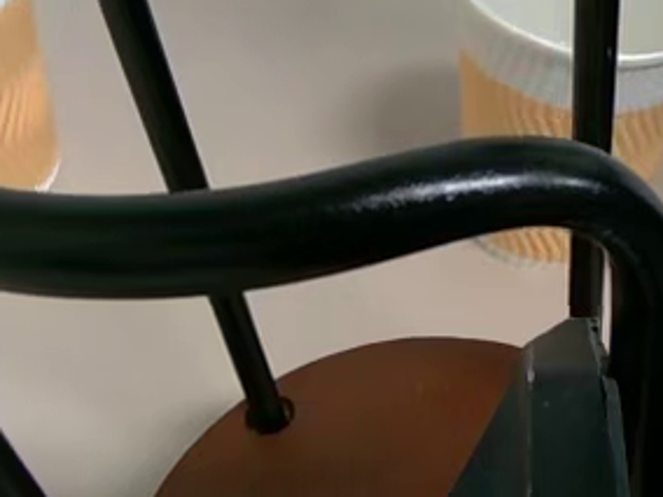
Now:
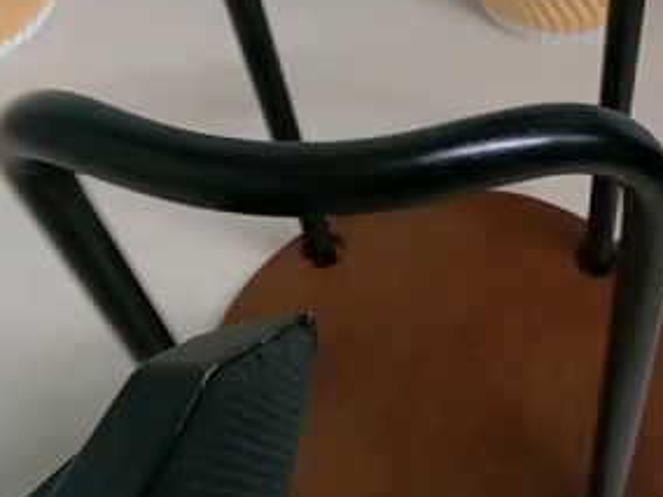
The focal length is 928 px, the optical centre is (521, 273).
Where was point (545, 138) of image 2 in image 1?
moved
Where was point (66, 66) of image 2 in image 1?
hidden
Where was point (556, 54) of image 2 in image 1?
[536, 281]
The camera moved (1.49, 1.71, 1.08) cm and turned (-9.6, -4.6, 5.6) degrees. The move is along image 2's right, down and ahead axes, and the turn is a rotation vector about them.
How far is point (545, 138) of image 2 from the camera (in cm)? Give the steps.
In image 1: it moved, so can't triangulate
Depth by eye ~ 8.3 cm
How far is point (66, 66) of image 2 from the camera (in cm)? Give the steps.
In image 1: hidden, so can't triangulate
Depth by eye ~ 27.0 cm
